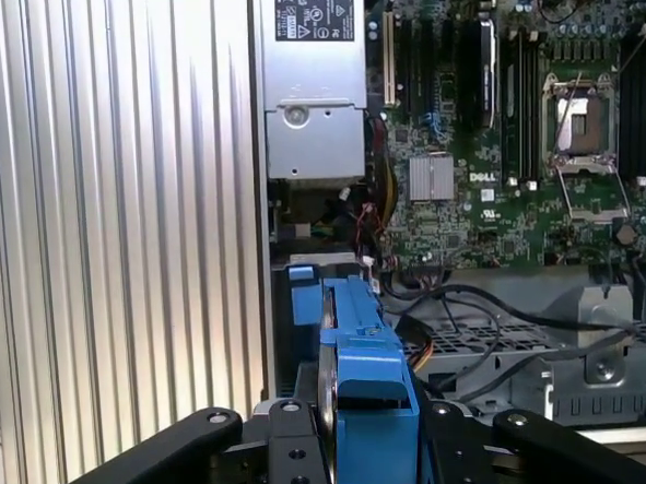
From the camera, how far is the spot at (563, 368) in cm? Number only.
35.9
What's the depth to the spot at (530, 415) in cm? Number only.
11.0
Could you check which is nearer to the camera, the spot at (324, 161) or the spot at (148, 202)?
spot at (324, 161)
